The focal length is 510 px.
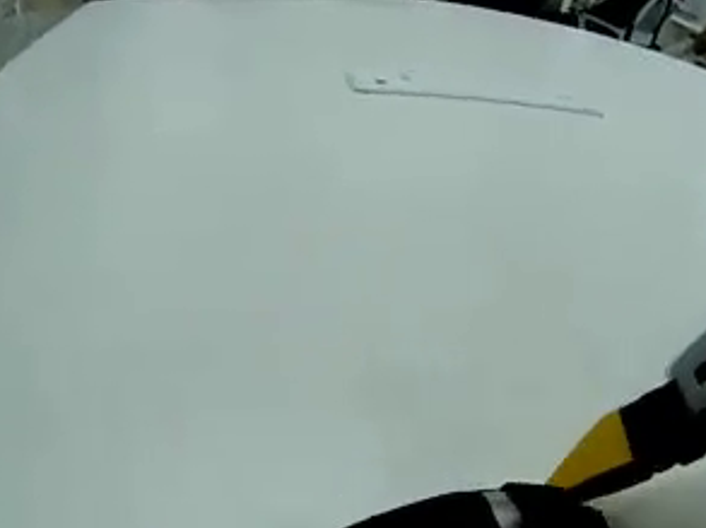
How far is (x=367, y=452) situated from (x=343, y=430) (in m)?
0.013

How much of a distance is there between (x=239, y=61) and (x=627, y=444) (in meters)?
0.520

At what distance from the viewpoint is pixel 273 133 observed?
38.5 centimetres

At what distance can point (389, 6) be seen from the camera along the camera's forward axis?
85.3 cm

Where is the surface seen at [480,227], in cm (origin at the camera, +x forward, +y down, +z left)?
(31.3, -2.3, -7.9)

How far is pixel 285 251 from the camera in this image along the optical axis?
278mm

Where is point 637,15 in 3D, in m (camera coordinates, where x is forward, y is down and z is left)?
(2.699, -1.697, -1.755)

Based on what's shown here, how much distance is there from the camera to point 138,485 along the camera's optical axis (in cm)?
16.7

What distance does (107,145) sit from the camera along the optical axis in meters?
0.357

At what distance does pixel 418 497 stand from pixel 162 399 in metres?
0.110

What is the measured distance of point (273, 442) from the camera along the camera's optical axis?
188 millimetres

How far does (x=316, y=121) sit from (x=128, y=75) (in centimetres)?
23.3

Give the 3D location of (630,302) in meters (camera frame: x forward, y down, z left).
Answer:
(0.269, 0.022, -0.162)

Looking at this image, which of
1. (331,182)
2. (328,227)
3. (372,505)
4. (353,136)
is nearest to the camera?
(372,505)

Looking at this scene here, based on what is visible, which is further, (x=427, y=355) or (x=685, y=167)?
(x=685, y=167)

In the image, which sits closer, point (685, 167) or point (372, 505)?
point (372, 505)

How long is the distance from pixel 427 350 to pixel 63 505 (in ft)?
0.567

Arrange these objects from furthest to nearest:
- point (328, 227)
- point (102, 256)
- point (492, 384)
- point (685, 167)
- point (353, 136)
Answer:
point (685, 167), point (353, 136), point (328, 227), point (102, 256), point (492, 384)

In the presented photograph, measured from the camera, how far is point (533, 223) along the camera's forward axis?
12.77 inches

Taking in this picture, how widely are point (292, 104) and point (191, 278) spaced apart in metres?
0.231

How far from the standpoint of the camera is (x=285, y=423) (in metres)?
0.196

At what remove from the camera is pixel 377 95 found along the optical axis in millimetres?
471
